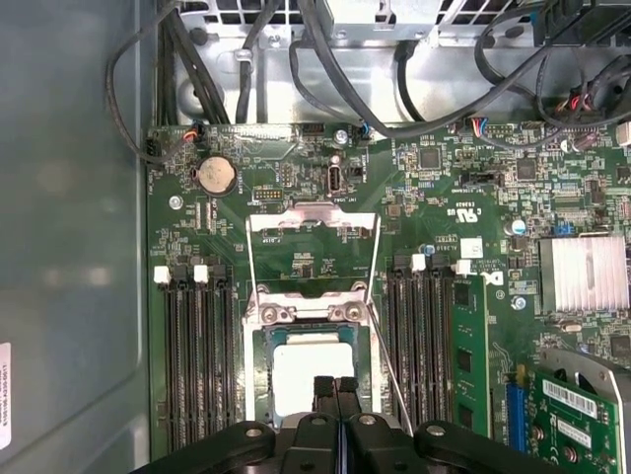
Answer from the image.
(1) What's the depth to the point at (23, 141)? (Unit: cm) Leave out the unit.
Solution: 12.3
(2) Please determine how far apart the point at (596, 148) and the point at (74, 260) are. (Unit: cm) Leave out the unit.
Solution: 28.4
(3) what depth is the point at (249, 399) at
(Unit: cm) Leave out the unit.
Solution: 21.6
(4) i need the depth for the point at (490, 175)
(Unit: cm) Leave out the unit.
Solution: 21.9
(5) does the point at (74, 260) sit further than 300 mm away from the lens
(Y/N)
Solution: N.
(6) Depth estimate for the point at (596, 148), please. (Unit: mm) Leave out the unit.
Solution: 234
